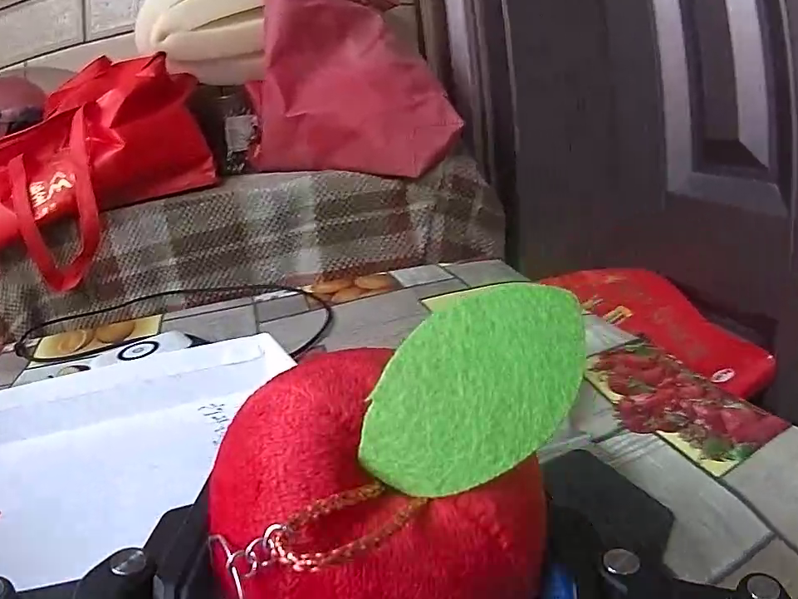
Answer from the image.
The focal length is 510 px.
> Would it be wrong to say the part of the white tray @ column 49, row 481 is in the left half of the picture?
No.
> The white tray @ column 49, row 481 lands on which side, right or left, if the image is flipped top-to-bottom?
Left.
